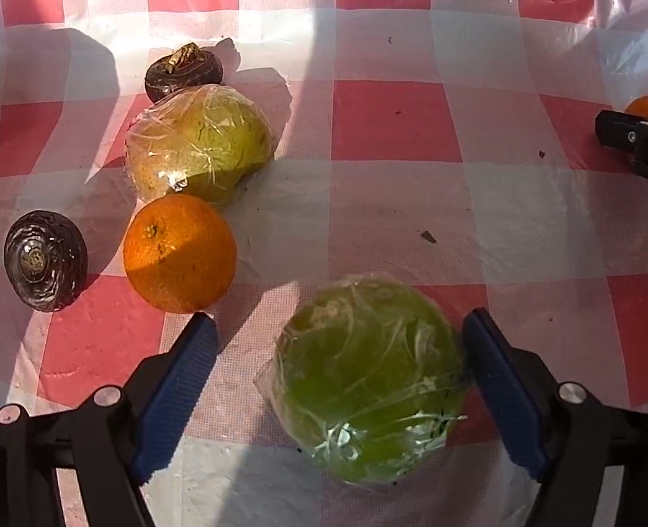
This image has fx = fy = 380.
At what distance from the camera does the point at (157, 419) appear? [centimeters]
7.4
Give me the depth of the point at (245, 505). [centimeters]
10.2
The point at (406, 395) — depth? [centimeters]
8.2
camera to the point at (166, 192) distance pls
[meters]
0.133
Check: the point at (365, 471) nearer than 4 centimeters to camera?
no
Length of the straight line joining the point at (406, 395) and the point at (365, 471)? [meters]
0.022
